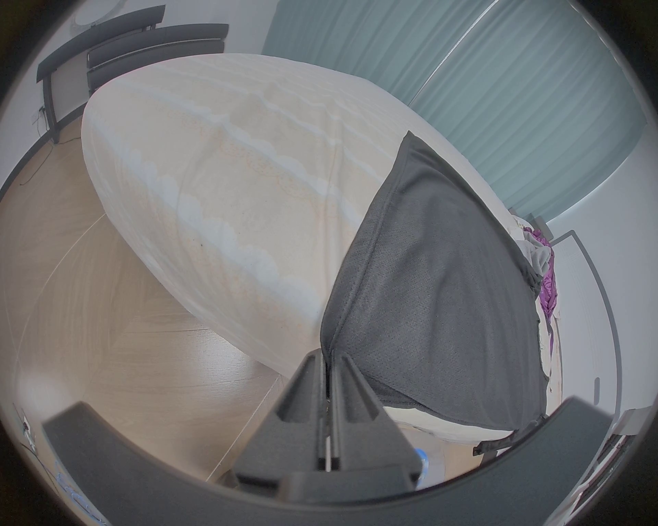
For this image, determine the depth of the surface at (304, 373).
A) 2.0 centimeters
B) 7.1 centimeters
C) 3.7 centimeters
B

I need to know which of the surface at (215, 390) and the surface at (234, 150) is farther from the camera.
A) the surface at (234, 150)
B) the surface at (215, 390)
B

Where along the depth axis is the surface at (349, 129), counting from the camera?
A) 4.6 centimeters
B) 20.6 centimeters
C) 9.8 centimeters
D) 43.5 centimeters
B

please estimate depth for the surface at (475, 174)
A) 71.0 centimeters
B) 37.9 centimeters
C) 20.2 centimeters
A

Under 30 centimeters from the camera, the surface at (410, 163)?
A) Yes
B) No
A

